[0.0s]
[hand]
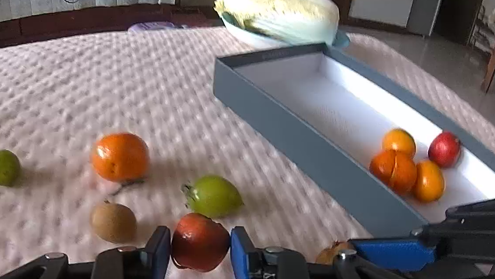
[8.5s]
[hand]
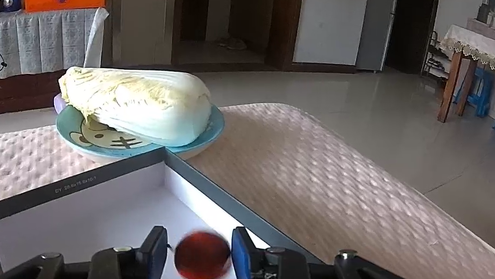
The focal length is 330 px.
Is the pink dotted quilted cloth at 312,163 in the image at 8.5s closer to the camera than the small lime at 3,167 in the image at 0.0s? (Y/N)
N
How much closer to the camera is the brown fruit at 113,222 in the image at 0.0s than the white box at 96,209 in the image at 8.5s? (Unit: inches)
3.4 inches
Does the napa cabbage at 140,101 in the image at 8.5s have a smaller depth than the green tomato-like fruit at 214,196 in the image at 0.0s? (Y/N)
N
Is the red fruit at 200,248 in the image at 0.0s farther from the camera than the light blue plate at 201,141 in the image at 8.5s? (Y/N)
N
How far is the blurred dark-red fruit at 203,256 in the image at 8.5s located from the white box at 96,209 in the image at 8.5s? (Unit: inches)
~6.3 inches
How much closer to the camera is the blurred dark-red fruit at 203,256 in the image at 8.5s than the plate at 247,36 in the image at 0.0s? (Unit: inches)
10.9 inches
